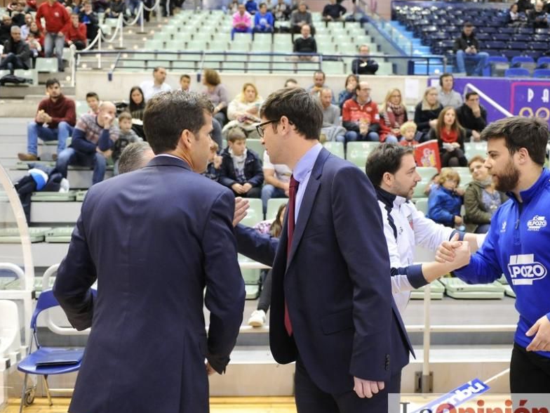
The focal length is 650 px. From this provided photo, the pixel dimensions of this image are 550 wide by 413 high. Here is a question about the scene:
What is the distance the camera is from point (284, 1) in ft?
61.5

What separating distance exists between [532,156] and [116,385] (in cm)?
157

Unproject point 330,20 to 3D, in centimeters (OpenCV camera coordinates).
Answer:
(137, -456, 1601)

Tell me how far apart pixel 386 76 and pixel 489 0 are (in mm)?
12119

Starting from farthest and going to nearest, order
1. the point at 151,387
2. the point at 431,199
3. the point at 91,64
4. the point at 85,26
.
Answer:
1. the point at 85,26
2. the point at 91,64
3. the point at 431,199
4. the point at 151,387

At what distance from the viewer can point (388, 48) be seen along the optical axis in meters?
13.2

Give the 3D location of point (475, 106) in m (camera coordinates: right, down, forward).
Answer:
(2.46, -1.23, 7.94)

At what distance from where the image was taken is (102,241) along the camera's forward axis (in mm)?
1861

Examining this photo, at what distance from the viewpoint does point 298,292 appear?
6.46 feet

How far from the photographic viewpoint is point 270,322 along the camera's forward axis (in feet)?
6.96

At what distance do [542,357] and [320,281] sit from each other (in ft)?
2.97

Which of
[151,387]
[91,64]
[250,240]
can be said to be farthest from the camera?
[91,64]

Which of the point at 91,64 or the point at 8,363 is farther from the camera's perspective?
the point at 91,64

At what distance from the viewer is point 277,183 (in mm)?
6372

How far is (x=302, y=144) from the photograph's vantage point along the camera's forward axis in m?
2.04

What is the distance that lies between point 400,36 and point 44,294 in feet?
36.8

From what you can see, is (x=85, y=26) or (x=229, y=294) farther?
(x=85, y=26)

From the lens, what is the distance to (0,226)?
4150mm

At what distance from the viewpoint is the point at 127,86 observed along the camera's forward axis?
10.6m

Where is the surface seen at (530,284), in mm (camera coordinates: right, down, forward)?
(893, 272, 2249)

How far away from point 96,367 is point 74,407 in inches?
5.1

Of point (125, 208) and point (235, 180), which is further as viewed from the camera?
point (235, 180)

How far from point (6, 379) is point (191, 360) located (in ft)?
8.61
